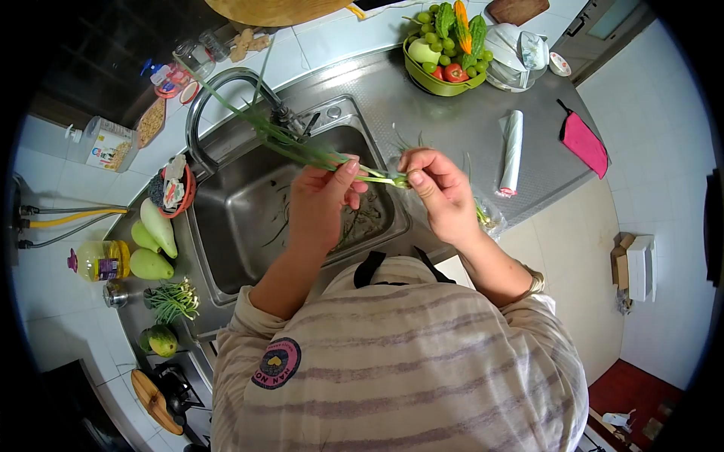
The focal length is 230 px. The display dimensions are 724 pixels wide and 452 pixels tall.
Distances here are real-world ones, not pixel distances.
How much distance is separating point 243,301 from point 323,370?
0.167 metres

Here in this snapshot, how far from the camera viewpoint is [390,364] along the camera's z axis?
18.5 centimetres

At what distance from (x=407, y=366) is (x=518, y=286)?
0.210 m

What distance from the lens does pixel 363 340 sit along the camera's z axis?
0.209 m

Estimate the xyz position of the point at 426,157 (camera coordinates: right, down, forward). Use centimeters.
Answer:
(6.0, -7.0, 22.2)

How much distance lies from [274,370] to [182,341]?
764mm

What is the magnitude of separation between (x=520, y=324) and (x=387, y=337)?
0.177 meters

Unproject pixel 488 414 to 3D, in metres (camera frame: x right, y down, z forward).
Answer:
(0.101, 0.155, 0.124)

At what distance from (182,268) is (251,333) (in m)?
0.558

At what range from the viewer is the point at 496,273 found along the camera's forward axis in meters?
0.270

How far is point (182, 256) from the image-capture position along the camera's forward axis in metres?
0.596

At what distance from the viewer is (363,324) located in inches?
8.93

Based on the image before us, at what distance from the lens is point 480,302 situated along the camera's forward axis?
0.236 metres

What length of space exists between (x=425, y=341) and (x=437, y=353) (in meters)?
0.018

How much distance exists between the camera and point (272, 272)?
26.6 cm

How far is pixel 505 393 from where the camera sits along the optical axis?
13.7 cm

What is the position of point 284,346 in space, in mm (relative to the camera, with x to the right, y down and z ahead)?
(-88, 127, 214)

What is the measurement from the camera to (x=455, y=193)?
0.227 metres
